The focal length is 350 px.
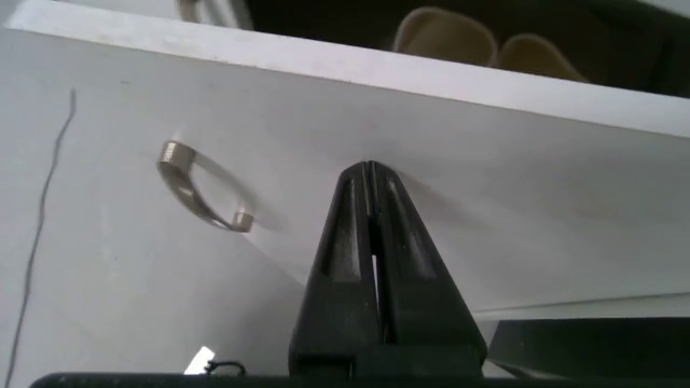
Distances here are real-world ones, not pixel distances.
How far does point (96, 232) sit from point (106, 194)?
110mm

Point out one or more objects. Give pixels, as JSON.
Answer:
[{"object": "curved metal handle", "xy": [187, 191]}]

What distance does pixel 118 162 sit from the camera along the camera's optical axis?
3.414 feet

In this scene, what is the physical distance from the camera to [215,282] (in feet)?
2.98

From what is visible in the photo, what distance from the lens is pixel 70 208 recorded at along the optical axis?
3.275 ft

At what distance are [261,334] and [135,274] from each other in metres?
0.38

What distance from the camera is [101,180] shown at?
3.359ft

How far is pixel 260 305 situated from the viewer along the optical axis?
0.89 metres

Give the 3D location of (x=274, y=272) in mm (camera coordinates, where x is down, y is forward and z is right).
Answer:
(206, 906, -174)

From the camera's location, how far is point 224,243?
93.9 cm

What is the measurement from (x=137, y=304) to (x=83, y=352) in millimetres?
158

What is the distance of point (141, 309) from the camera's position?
89.8 centimetres

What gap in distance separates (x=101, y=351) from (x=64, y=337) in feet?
0.37

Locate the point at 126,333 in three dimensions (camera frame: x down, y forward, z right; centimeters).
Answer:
(35.6, 88.1, -54.0)

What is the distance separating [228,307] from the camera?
88.7cm
